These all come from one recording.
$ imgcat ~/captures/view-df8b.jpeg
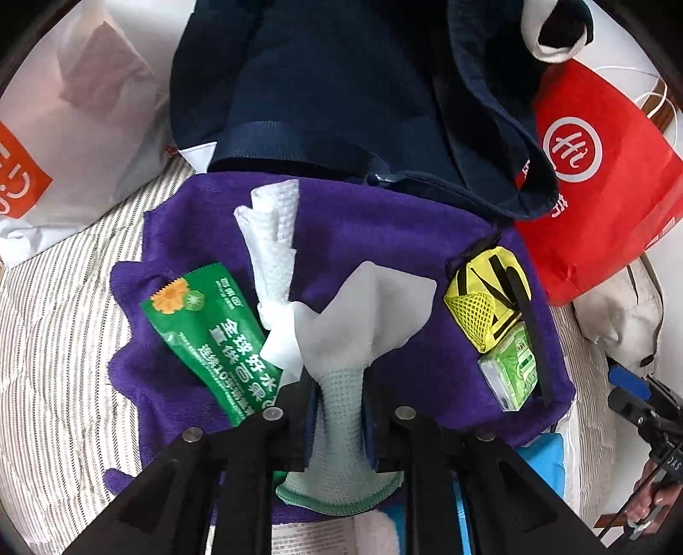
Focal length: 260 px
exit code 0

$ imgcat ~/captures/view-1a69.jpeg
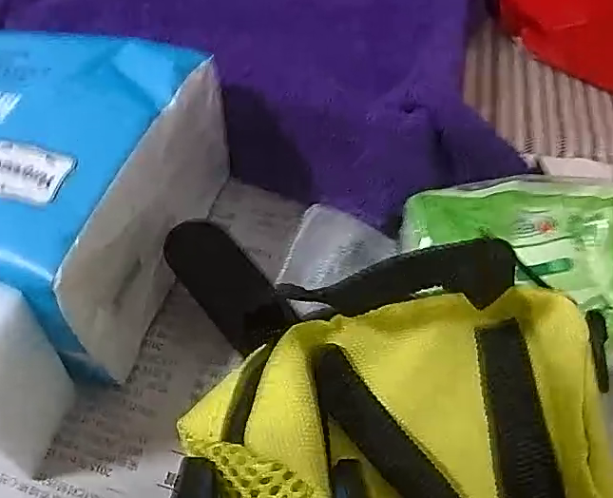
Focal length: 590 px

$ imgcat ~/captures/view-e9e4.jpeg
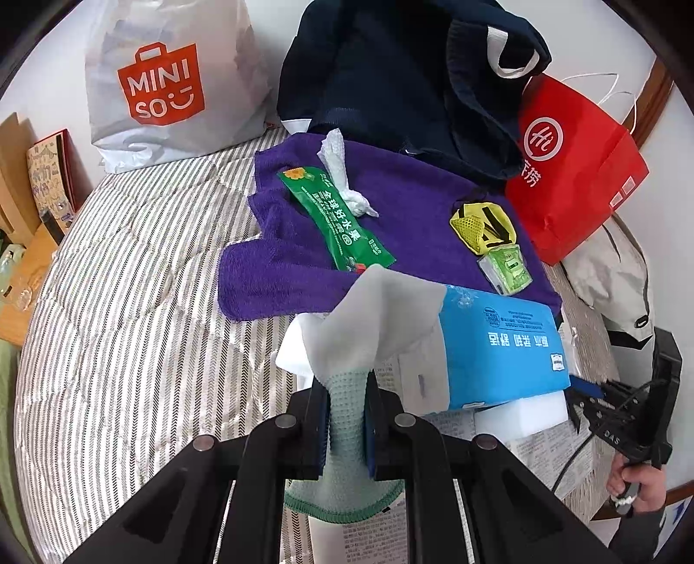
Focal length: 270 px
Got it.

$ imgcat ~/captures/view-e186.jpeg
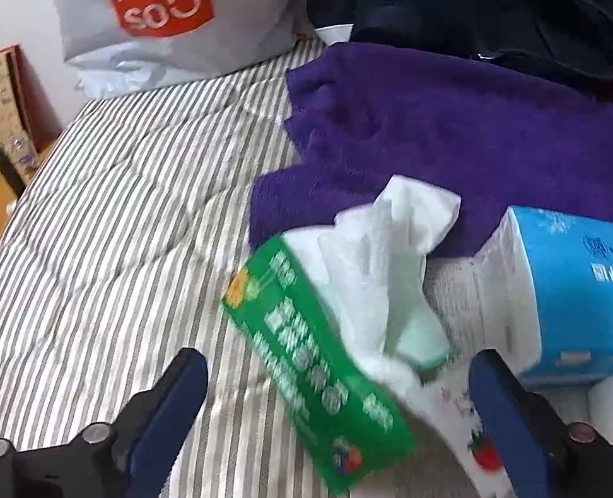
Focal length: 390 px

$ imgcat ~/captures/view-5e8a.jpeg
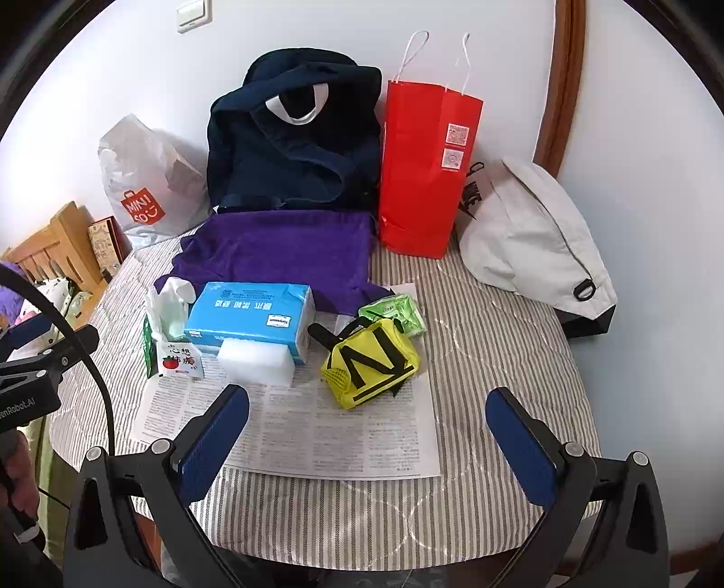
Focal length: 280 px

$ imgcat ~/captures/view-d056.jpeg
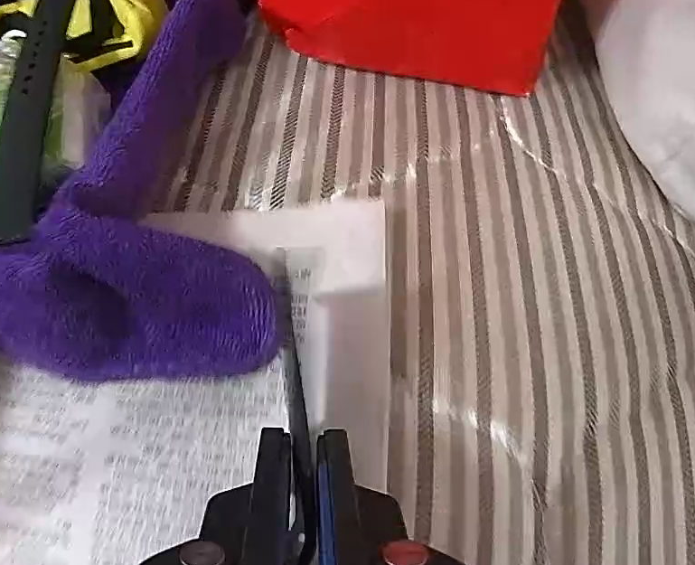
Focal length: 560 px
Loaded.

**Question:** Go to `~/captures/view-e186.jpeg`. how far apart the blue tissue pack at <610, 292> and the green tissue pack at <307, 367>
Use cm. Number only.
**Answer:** 15.4

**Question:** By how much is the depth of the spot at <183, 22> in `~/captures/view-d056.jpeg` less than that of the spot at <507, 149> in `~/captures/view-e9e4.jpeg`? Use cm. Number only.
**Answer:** 10.0

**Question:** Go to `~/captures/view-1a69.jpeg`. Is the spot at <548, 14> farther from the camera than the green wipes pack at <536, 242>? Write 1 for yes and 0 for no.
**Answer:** 1

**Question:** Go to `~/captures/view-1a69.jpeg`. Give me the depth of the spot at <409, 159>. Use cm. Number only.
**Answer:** 17.5

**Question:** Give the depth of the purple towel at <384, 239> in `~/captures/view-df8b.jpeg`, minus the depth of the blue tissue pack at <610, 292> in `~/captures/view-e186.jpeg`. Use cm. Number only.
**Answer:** 6.4

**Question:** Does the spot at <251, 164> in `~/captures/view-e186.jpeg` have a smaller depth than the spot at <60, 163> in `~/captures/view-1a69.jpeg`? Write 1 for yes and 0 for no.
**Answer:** 0

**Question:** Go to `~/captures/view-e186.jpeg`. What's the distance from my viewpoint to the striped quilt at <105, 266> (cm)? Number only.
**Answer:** 23.0

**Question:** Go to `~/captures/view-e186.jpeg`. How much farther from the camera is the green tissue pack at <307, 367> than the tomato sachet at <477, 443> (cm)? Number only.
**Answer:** 3.5

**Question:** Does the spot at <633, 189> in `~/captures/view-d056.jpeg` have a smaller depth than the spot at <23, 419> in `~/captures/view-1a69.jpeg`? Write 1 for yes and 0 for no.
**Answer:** 0

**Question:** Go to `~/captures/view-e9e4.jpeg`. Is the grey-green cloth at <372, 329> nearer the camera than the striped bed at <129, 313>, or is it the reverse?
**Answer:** grey-green cloth

